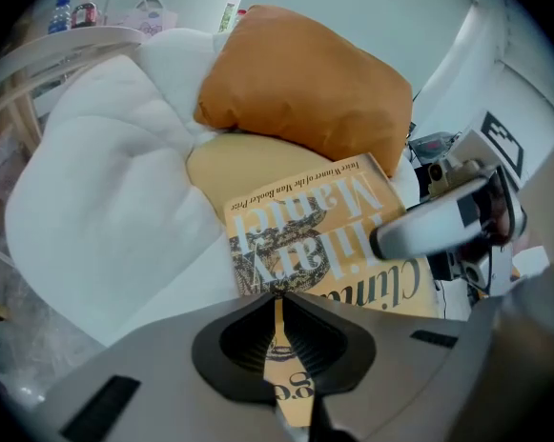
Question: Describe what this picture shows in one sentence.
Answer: A wide-angle view from a gripper shows a Hilary Mantel book in front of brown and tan cushions on a padded white seat, with another gripper-like device at the right.

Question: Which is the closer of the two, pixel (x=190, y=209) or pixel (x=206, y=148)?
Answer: pixel (x=190, y=209)

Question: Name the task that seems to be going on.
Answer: Handling a book with grippers

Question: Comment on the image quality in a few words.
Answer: Soft and slightly blurry, with fisheye distortion

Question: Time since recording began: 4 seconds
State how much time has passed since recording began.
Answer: 4 seconds

